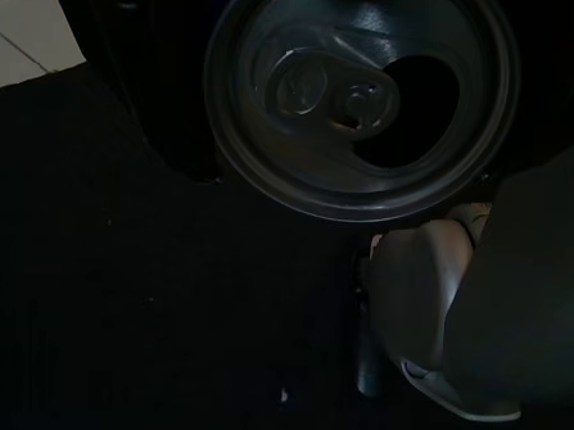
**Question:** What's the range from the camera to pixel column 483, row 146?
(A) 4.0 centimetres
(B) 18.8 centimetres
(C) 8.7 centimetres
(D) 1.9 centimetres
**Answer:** (C) 8.7 centimetres

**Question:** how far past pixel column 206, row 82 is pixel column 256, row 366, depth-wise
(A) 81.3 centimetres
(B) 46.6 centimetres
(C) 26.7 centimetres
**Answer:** (B) 46.6 centimetres

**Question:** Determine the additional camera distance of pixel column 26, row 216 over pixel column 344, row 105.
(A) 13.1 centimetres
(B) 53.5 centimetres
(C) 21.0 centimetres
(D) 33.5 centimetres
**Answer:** (B) 53.5 centimetres

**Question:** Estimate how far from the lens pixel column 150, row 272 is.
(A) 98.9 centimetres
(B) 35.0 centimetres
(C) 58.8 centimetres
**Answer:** (C) 58.8 centimetres

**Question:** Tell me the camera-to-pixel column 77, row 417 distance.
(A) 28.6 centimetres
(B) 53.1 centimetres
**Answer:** (B) 53.1 centimetres

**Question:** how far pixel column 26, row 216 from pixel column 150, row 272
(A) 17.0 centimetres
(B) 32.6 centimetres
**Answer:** (A) 17.0 centimetres

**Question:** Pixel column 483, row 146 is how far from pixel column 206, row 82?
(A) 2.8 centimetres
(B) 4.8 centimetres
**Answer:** (B) 4.8 centimetres

